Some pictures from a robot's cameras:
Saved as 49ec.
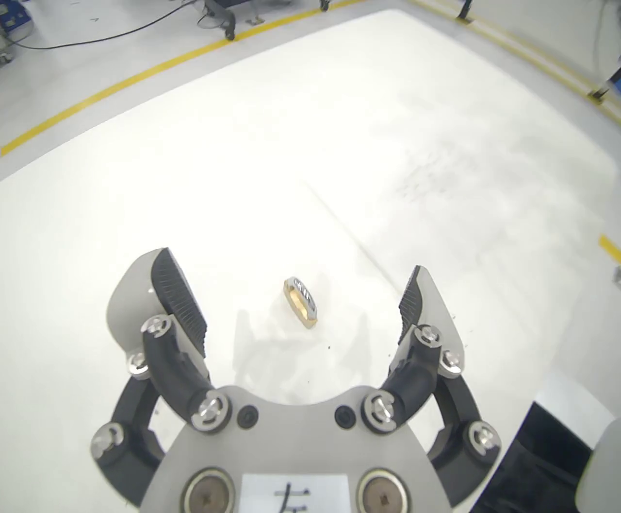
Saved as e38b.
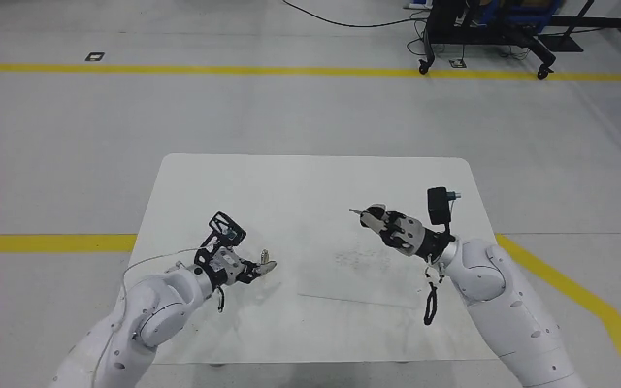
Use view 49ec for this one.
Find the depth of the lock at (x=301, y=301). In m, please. 0.210
